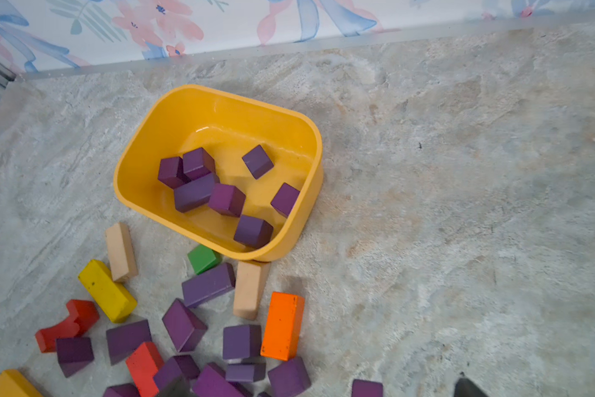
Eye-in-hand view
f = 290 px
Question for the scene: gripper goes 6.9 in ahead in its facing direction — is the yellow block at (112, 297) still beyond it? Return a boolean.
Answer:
true
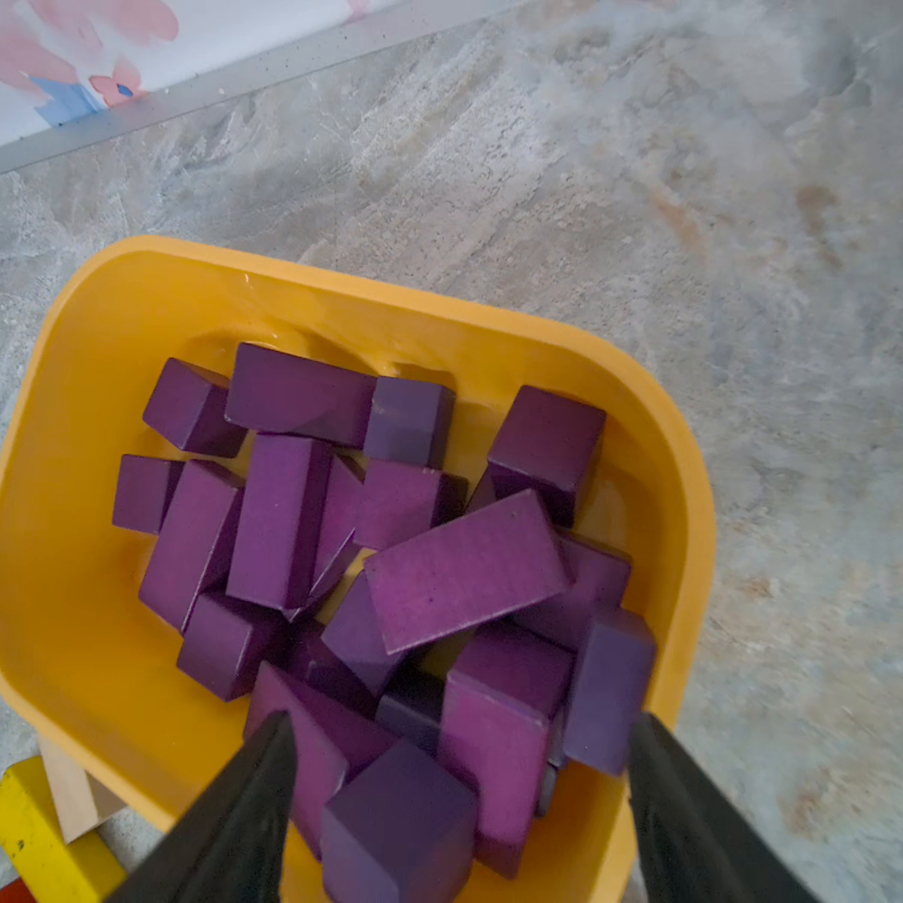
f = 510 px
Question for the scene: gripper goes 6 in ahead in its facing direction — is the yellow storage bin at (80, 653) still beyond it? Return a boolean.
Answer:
false
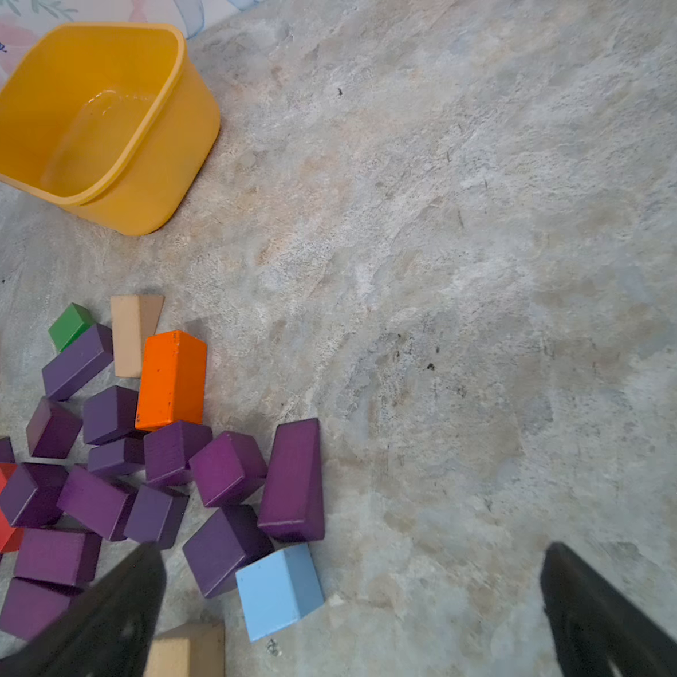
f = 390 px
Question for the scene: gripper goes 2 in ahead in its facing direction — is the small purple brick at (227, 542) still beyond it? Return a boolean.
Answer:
true
